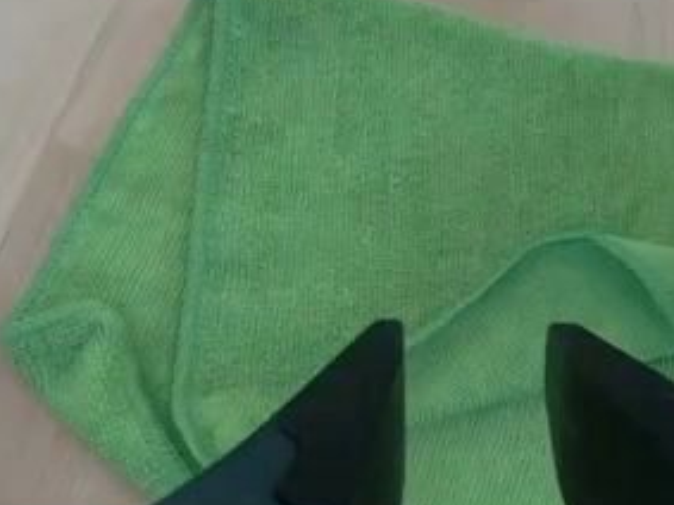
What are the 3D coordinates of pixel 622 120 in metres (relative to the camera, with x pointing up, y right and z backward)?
(0.051, 0.110, -0.291)

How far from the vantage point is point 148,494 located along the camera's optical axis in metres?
0.227

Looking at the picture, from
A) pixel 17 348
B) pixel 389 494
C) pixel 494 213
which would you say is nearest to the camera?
pixel 389 494

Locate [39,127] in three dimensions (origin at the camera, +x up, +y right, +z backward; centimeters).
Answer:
(4.1, -9.6, -25.8)

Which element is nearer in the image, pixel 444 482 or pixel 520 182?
pixel 444 482

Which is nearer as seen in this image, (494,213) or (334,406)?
(334,406)

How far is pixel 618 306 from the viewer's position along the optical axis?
0.257 meters

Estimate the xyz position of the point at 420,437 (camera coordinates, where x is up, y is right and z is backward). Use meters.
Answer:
(-0.057, 0.026, -0.242)

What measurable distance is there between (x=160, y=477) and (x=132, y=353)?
37mm

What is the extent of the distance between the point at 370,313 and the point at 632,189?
4.37 inches

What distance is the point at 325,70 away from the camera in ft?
0.917

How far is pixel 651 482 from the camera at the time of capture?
0.069 meters

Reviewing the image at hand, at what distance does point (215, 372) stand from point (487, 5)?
0.571ft

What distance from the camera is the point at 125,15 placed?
27.5 cm

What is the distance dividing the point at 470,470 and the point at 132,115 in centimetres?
15.9

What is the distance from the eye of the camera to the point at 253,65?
27.6 centimetres

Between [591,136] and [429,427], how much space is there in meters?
0.126

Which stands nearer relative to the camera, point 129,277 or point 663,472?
point 663,472

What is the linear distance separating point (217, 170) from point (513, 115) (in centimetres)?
11.0

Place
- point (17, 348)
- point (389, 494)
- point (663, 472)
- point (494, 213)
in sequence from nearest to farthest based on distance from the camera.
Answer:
point (663, 472) → point (389, 494) → point (17, 348) → point (494, 213)

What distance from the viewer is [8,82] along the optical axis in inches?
10.29

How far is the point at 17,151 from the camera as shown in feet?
0.835

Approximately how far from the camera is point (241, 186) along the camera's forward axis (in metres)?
0.261
